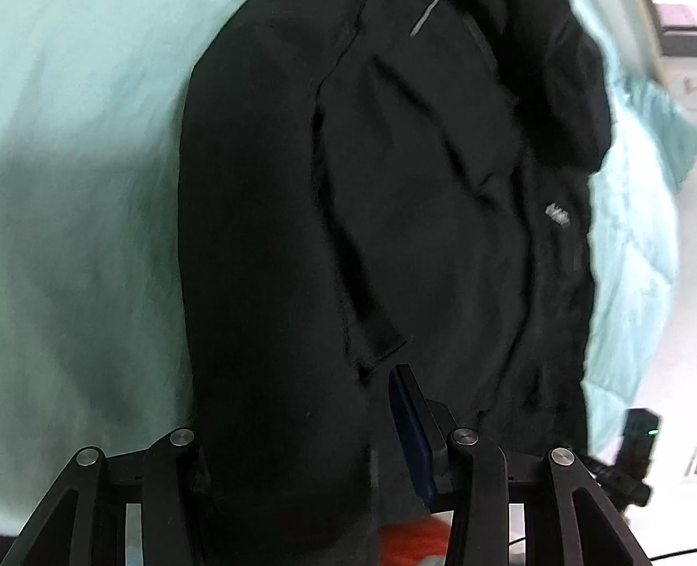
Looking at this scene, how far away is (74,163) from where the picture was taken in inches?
2.92

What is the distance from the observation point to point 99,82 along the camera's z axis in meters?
0.07

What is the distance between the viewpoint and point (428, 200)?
0.474ft

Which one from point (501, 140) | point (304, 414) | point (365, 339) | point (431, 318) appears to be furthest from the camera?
point (501, 140)

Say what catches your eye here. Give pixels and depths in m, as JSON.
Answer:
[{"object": "quilt", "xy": [65, 132], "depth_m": 0.070}, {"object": "jacket", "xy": [380, 197], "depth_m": 0.127}]

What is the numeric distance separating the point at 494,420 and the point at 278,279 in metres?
0.23

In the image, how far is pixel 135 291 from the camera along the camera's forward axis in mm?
93

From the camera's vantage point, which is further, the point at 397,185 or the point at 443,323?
the point at 443,323

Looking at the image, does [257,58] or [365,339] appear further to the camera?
[365,339]

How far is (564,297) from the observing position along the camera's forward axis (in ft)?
1.02

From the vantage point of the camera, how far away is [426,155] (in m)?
0.14

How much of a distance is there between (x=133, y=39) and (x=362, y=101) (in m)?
0.09

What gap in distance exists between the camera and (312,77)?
96 millimetres

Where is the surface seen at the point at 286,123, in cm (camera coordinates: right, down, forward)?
(-1.7, -4.5, 8.5)

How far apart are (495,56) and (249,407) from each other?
0.28 meters

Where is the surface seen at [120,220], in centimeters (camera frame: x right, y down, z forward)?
(-7.3, -2.0, 8.8)

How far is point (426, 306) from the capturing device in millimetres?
151

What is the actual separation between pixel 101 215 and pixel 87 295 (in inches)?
1.02
